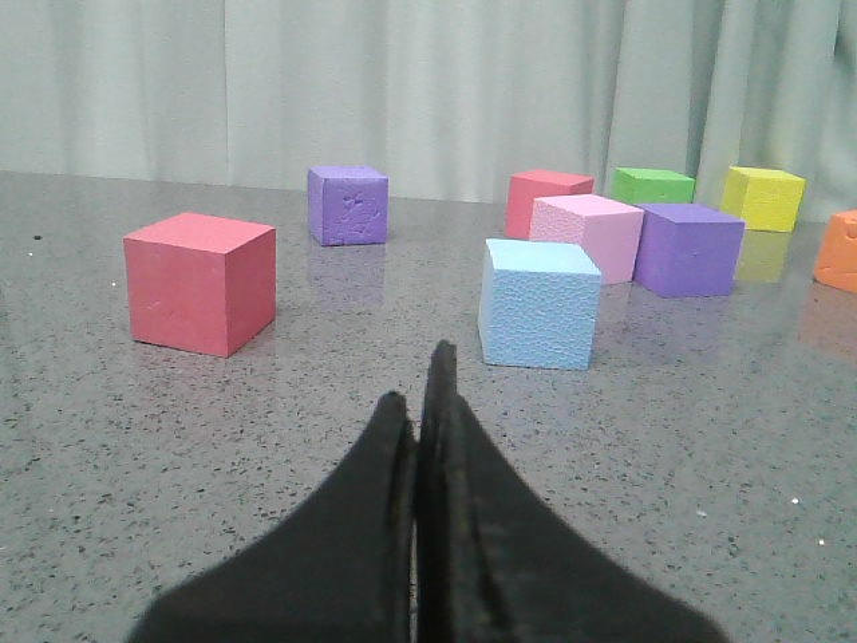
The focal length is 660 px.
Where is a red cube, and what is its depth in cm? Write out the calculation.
Location: (200, 281)
Opposite edges: (127, 285), (276, 285)
Apparent size = 276 - 127 = 149 px
Actual size ≈ 8.2 cm
Distance from the camera = focal length × actual size / apparent size = 660 × 8.2 / 149 = 36.3 cm
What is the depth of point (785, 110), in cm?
75.7
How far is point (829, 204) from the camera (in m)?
0.804
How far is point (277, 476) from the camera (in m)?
0.269
